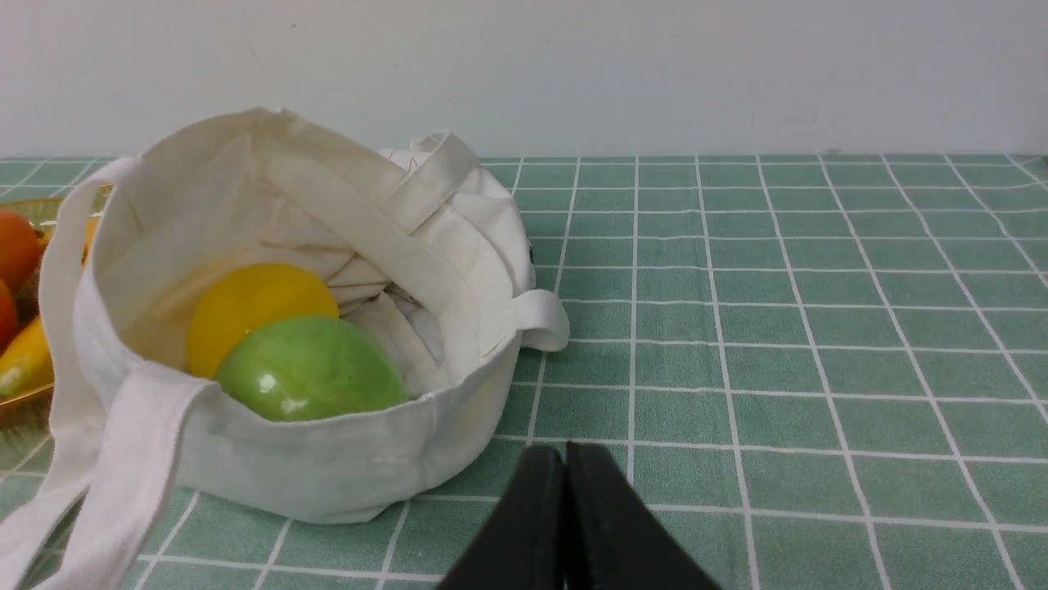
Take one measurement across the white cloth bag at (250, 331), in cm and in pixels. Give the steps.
Physical size: about 17.8 cm
Edge pixels: (195, 123), (301, 518)
Size in the image = sqrt((301 - 195)^2 + (518 - 123)^2) = 409 px
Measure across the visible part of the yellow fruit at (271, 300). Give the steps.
Physical size: about 6.6 cm
Edge pixels: (187, 341), (318, 278)
Size in the image = sqrt((318 - 187)^2 + (341 - 278)^2) = 145 px
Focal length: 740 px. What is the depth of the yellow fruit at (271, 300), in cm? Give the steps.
Distance = focal length * physical size / size in the image = 740 * 6.6 / 145 = 33.7 cm
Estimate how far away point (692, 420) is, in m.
0.357
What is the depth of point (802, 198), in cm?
54.7
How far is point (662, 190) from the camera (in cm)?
57.3
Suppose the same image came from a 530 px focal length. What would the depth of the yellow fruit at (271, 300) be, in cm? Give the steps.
Distance = focal length * physical size / size in the image = 530 * 6.6 / 145 = 24.1 cm
